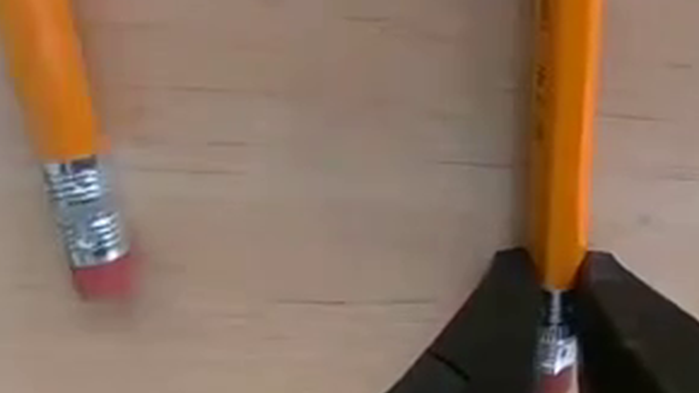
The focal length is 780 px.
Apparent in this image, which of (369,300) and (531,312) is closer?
(531,312)

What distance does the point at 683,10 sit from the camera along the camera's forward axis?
0.088 meters

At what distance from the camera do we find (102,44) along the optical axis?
0.301 ft

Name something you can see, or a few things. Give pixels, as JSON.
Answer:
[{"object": "eraser", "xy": [555, 386]}]

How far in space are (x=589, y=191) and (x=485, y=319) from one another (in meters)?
0.028

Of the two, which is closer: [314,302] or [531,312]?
[531,312]

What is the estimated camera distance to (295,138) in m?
0.097

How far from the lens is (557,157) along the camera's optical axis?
0.302ft

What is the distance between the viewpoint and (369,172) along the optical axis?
99mm

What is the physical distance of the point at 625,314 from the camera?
0.081 meters

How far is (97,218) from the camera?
10.0 cm

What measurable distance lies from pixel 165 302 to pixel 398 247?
31mm

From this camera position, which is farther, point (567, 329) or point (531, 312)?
point (567, 329)

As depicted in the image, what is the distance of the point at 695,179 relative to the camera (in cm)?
9.8

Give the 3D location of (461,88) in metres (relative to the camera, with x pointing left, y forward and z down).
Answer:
(-0.014, 0.093, -0.013)

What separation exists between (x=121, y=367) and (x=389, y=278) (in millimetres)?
38

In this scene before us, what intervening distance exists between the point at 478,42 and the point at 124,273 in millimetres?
52

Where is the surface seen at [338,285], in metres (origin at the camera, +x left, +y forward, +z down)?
(0.001, 0.106, 0.012)
